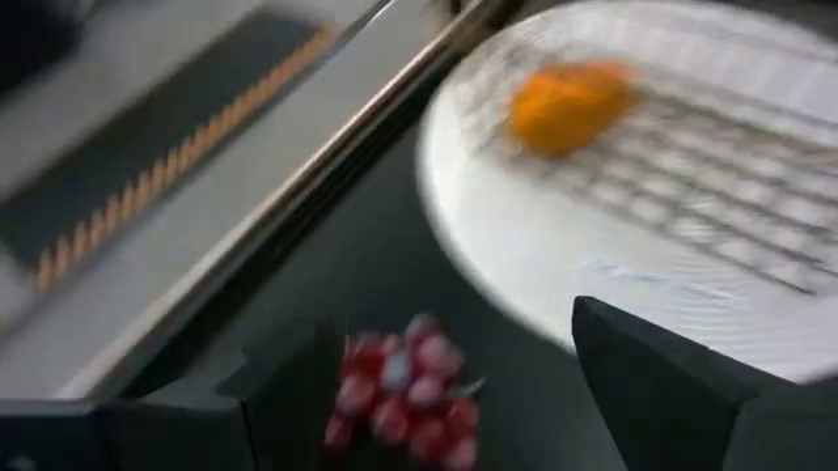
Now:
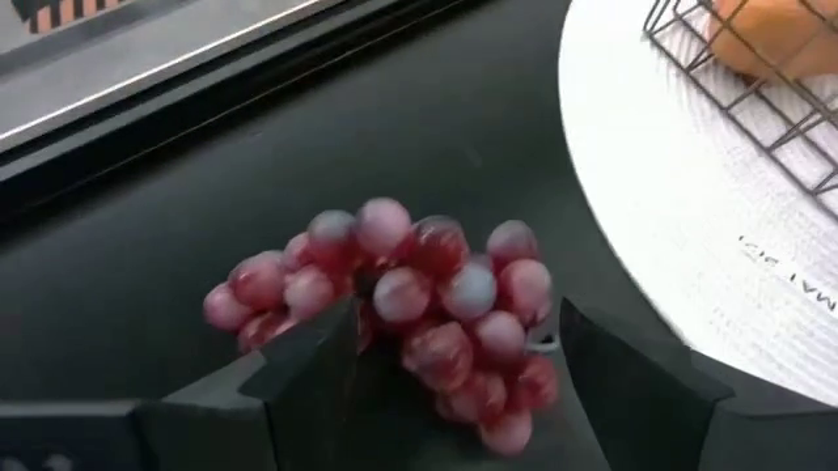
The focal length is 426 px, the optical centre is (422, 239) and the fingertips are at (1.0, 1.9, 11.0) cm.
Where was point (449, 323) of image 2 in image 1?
[388, 401]
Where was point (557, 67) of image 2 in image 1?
[420, 186]
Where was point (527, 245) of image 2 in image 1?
[430, 327]
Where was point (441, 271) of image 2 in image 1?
[373, 370]
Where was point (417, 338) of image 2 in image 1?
[372, 416]
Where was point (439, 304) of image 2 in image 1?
[380, 389]
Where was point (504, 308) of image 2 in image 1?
[422, 374]
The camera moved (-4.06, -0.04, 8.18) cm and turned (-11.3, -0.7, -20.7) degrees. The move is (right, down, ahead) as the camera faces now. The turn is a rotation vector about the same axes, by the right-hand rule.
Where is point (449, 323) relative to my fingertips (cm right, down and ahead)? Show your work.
In image 1: (388, 401)
Lens distortion: small
Corrected for the turn = (388, 401) rotated by (11.3, 0.7, 20.7) degrees = (357, 292)
Disparity in x = 357 - 449 = -92 px
Pixels from centre = 357 - 422 = -65 px
Depth = (focal length * move right - pixels from centre * move ahead) / disparity = (426 * (-4.06) - (-65) * 8.18) / (-92) = (-1729.56 - (-531.7)) / (-92) = -1197.86 / (-92) = 13.0 cm
Right of the camera = (x - centre x) * depth / focal length = (449 - 422) * 13.0 / 426 = 0.8 cm
Down from the camera = (y - centre y) * depth / focal length = (323 - 239) * 13.0 / 426 = 2.6 cm
From the fingertips = (right, down, depth) - fingertips = (0.8, 2.6, 13.0) - (1.0, 1.9, 11.0) = (-0.2, 0.7, 2.0) cm
Between the fingers? no
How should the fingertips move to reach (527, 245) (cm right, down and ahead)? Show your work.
In image 1: (430, 327)
Lens distortion: small
Corrected for the turn = (430, 327) rotated by (11.3, 0.7, 20.7) degrees = (419, 242)
Disparity in x = 419 - 527 = -108 px
Pixels from centre = 419 - 422 = -3 px
Depth = (focal length * move right - pixels from centre * move ahead) / disparity = (426 * (-4.06) - (-3) * 8.18) / (-108) = (-1729.56 - (-24.54)) / (-108) = -1705.02 / (-108) = 15.8 cm
Right of the camera = (x - centre x) * depth / focal length = (527 - 422) * 15.8 / 426 = 3.9 cm
Down from the camera = (y - centre y) * depth / focal length = (245 - 239) * 15.8 / 426 = 0.2 cm
From the fingertips = (right, down, depth) - fingertips = (3.9, 0.2, 15.8) - (1.0, 1.9, 11.0) = (2.9, -1.7, 4.8) cm
Between the fingers? no
